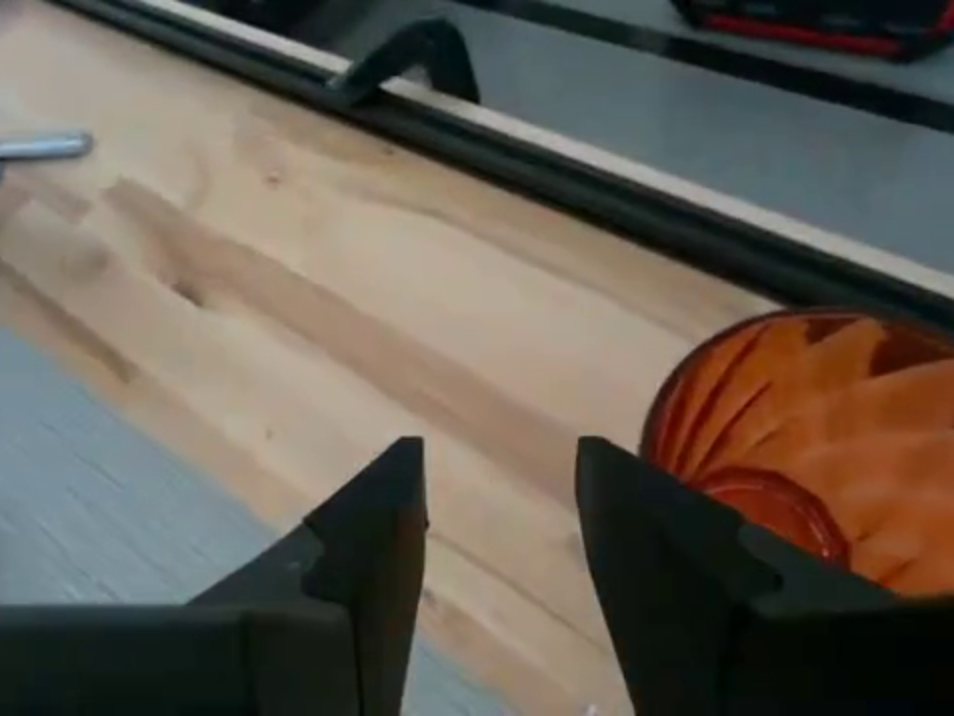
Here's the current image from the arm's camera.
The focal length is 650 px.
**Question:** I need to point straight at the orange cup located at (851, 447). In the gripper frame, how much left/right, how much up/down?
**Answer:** right by 12.0 cm and down by 4.4 cm

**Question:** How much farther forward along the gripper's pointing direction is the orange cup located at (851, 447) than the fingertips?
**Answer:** 9.0 cm

